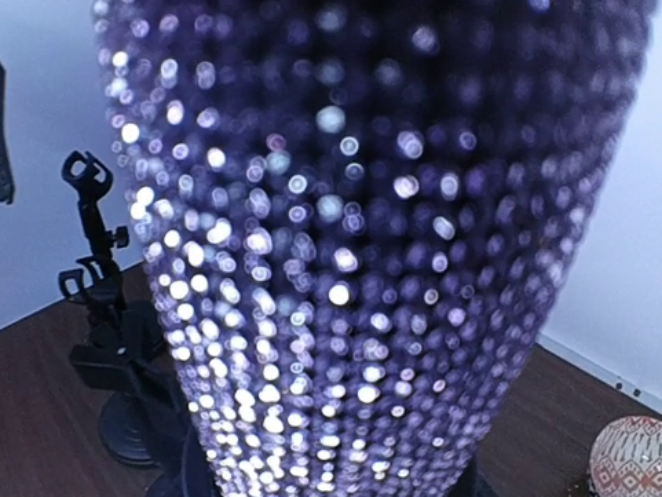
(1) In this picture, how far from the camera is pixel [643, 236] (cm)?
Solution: Approx. 40.3 cm
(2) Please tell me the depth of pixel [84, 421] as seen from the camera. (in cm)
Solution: Approx. 43.6 cm
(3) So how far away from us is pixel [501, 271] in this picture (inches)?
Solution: Approx. 1.7 in
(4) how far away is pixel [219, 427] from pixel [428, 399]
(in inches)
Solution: Approx. 1.0 in
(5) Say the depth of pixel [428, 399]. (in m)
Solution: Approx. 0.047 m
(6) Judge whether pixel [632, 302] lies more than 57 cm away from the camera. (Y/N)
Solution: N
